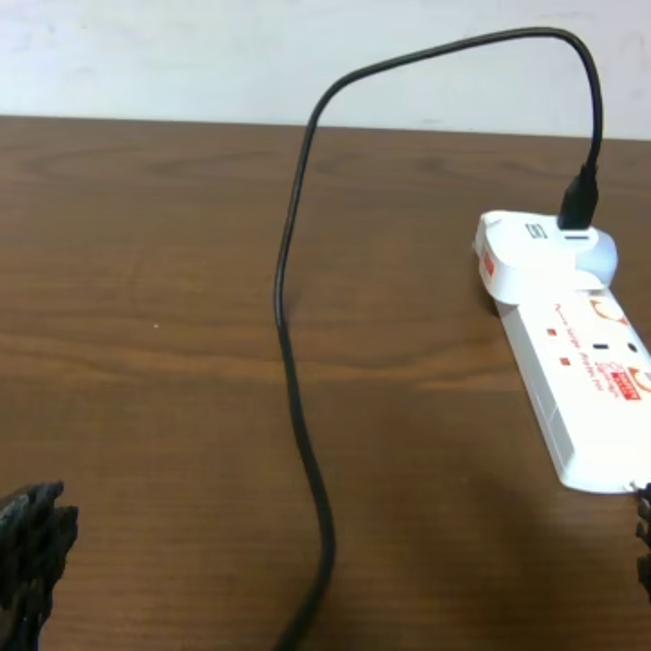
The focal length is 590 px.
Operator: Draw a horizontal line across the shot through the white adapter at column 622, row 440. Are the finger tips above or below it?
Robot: below
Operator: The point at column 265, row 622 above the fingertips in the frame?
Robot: no
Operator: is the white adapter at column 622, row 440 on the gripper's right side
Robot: yes
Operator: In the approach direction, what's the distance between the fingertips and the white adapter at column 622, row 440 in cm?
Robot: 13.7 cm
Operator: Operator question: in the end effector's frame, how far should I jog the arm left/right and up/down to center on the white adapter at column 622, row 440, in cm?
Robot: right 12.0 cm, then down 7.9 cm
